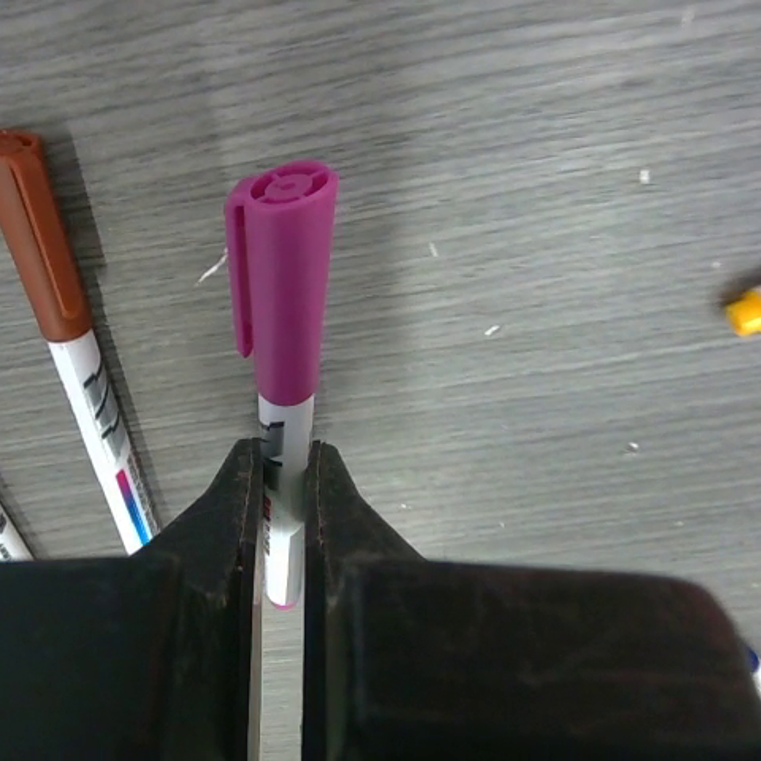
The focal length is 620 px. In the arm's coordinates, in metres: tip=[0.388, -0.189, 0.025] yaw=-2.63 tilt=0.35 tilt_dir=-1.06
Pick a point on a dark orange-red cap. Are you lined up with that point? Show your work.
Dark orange-red cap: pixel (8, 157)
Going straight down, the gripper lands at: (279, 430)
Offset right in the picture ≈ -0.049 m
Offset up in the picture ≈ 0.068 m
Picture right, in the arm's axes = (cos(yaw), sin(yaw)) = (cos(-2.63), sin(-2.63)) = (-0.872, -0.490)
Picture up, in the arm's axes = (-sin(yaw), cos(yaw)) = (0.490, -0.872)
Move = offset right * picture right + offset up * picture up = -0.049 * (-0.872, -0.490) + 0.068 * (0.490, -0.872) = (0.076, -0.035) m
Goal = tip + move = (0.388, -0.189) + (0.076, -0.035) = (0.464, -0.224) m
Distance to move = sqrt(0.076^2 + (-0.035)^2) = 0.084 m
Lined up (within 0.02 m)? 0.084 >= 0.02, so no
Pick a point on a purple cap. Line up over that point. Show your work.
Purple cap: pixel (279, 213)
Going straight down, the gripper lands at: (279, 430)
Offset right in the picture ≈ 0.000 m
Offset up in the picture ≈ 0.069 m
Picture right, in the arm's axes = (cos(yaw), sin(yaw)) = (cos(-2.63), sin(-2.63)) = (-0.872, -0.490)
Picture up, in the arm's axes = (-sin(yaw), cos(yaw)) = (0.490, -0.872)
Move = offset right * picture right + offset up * picture up = 0.000 * (-0.872, -0.490) + 0.069 * (0.490, -0.872) = (0.034, -0.060) m
Goal = tip + move = (0.388, -0.189) + (0.034, -0.060) = (0.422, -0.249) m
Distance to move = sqrt(0.034^2 + (-0.060)^2) = 0.069 m
Lined up before moving (within 0.02 m)? 0.069 >= 0.02, so no
